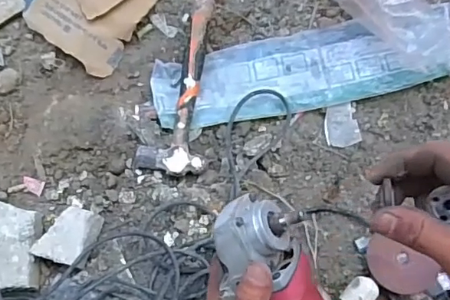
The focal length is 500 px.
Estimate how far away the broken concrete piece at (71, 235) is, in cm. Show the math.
Endpoints: (91, 210), (47, 260)
Actual size ≈ 8.8 cm
Size in pixels = √((91 - 47)² + (260 - 210)²) = 67 px
Distance = focal length · actual size / size in pixels = 500 · 8.8 / 67 = 65.7 cm
